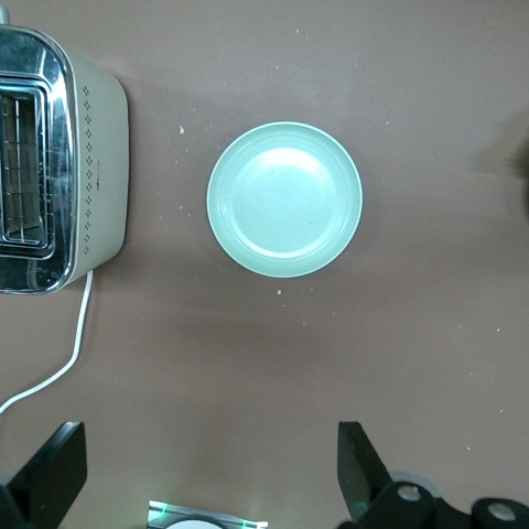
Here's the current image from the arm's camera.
Operator: Suppose two copies of the toaster slid sideways at the same speed in opposite directions. Which way, left or right, is the one that exits the photo last going?
[a] right
[b] left
Robot: a
Operator: If the camera pans left, does the toaster leave the frame later or earlier than whatever is at the centre right now?
[a] earlier
[b] later
Robot: b
